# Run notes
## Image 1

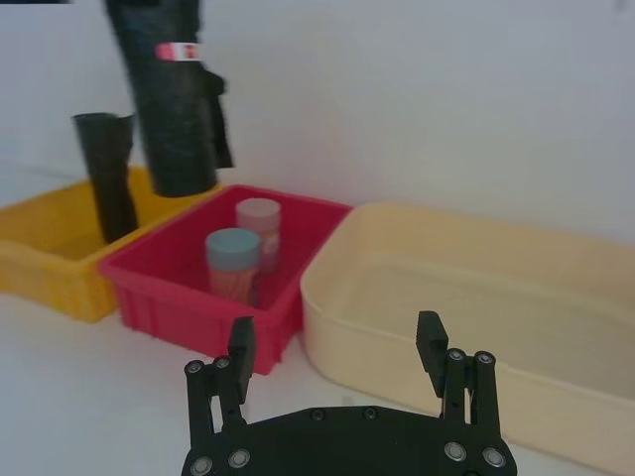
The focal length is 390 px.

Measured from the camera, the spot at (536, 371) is 333 mm away.
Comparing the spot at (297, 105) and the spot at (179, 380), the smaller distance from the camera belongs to the spot at (179, 380).
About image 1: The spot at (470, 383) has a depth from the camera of 136 mm.
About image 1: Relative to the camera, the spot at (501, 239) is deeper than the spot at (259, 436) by 315 mm.
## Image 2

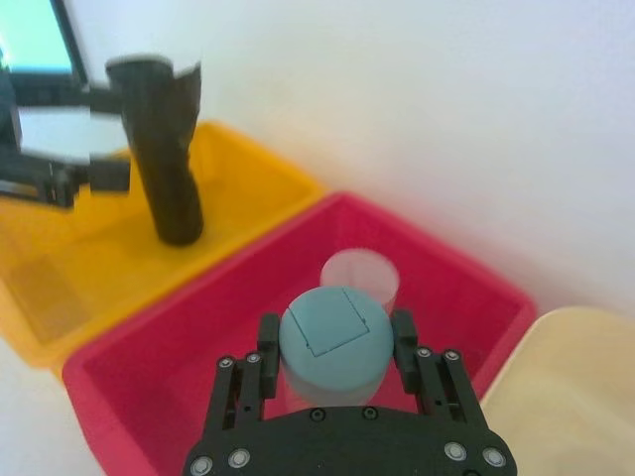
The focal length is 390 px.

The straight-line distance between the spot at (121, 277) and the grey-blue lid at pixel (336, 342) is 243 mm.
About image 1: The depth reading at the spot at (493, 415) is 122 mm.
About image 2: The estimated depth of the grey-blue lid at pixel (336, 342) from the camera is 144 mm.
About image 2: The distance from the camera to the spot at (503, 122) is 238 mm.
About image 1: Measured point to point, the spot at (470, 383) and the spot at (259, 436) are 75 mm apart.
